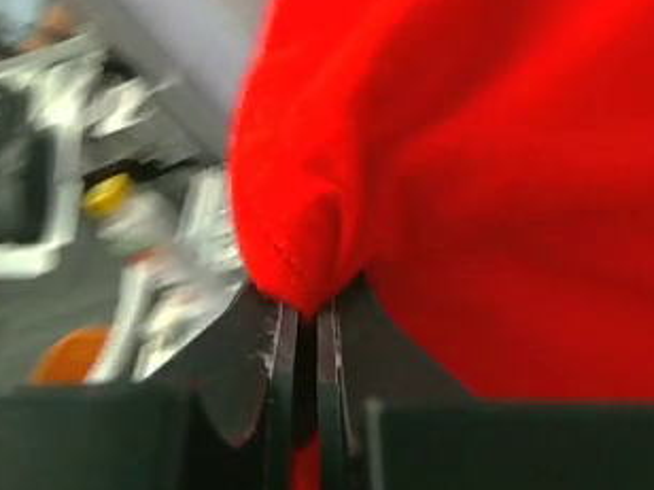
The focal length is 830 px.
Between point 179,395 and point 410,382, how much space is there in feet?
0.156

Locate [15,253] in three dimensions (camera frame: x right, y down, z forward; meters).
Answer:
(-0.214, 0.005, 0.574)

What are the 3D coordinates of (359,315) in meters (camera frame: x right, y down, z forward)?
(0.004, 0.009, 0.106)

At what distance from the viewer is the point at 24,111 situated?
1.973ft

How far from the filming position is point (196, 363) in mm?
90

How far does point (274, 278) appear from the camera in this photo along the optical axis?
0.385ft

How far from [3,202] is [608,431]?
1.958ft

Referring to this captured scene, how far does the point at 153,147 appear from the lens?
0.626 m

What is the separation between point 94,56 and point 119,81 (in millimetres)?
26

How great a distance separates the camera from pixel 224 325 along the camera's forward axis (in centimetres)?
10.2

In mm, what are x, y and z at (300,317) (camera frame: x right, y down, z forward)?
(-3, 9, 106)

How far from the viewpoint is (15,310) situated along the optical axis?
7.831 feet

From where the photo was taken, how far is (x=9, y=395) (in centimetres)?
3.6

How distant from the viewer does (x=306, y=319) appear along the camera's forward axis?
10.6cm

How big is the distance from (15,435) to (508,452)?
0.065ft

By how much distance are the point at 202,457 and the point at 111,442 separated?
0.011m

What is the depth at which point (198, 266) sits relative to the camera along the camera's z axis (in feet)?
2.569
